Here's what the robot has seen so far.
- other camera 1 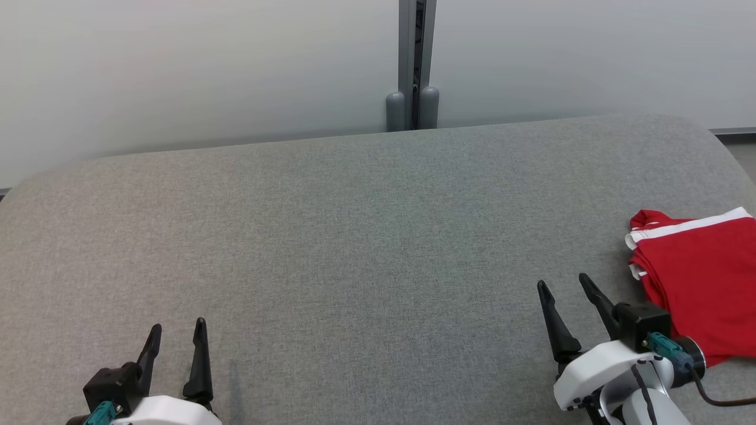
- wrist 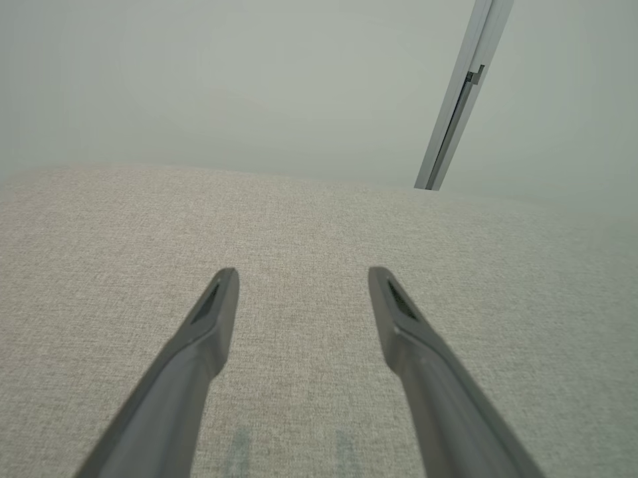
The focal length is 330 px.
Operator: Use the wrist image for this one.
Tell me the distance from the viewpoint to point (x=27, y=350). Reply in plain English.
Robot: Looks like 168 mm.
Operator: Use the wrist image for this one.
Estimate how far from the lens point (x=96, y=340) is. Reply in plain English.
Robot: Somewhere near 179 mm.
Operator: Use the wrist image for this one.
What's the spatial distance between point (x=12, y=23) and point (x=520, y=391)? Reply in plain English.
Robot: That's roughly 845 mm.
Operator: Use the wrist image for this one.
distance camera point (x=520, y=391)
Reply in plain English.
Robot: Approximately 185 mm.
